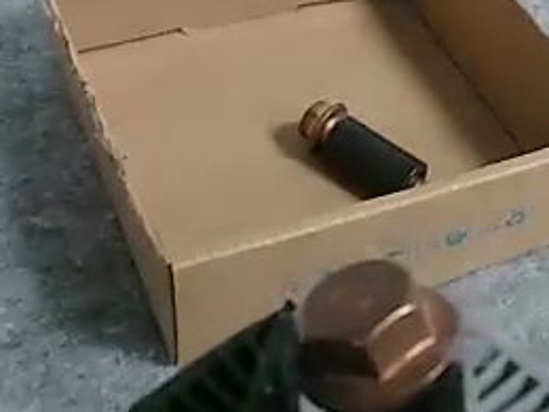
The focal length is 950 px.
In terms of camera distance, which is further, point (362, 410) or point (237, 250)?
point (237, 250)

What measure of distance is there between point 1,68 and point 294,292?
16.0cm

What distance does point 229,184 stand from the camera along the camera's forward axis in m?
0.332

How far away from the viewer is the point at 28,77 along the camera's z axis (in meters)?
0.364

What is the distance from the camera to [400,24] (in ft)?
1.296

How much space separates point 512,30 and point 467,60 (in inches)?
1.35

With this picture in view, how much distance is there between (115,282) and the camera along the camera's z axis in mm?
304

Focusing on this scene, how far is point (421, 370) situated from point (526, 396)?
1.3 cm

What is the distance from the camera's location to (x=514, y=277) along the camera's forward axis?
0.312 m

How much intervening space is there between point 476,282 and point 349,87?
0.099 metres

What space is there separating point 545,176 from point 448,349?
18.4 cm

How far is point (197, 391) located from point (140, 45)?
0.924ft

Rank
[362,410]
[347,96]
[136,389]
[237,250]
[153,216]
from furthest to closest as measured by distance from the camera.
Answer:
[347,96]
[153,216]
[136,389]
[237,250]
[362,410]

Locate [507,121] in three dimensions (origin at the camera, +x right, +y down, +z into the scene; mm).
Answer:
(89, -32, 355)

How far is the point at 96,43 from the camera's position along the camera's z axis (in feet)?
1.212

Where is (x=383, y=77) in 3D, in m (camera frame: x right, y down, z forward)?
(0.043, -0.051, 0.373)

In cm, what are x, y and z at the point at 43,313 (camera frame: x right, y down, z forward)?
(-6.9, 3.2, 29.6)

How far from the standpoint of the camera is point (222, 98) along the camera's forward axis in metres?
0.360

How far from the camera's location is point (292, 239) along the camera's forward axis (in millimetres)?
256

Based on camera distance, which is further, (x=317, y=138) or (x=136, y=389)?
(x=317, y=138)

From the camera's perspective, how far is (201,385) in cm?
11.1

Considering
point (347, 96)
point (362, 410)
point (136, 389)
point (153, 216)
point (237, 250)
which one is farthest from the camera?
point (347, 96)
